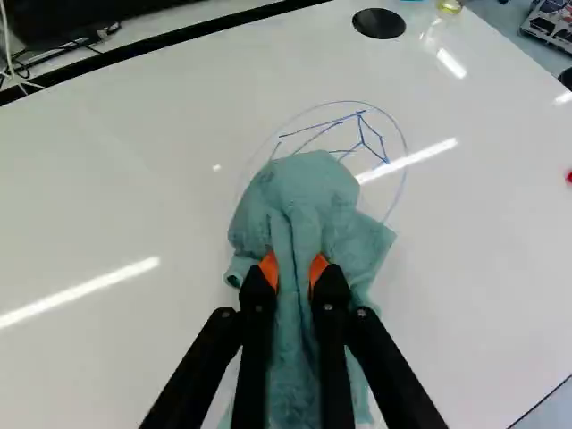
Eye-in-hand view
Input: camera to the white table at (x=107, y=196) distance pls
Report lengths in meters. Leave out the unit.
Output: 0.243
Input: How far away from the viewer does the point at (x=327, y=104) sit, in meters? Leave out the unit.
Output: 0.292
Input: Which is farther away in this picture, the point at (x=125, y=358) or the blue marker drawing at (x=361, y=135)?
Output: blue marker drawing at (x=361, y=135)
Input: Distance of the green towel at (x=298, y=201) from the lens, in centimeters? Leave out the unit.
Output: 14.9
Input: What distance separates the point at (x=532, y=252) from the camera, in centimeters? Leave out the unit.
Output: 22.0
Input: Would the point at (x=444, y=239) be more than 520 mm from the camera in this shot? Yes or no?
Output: no
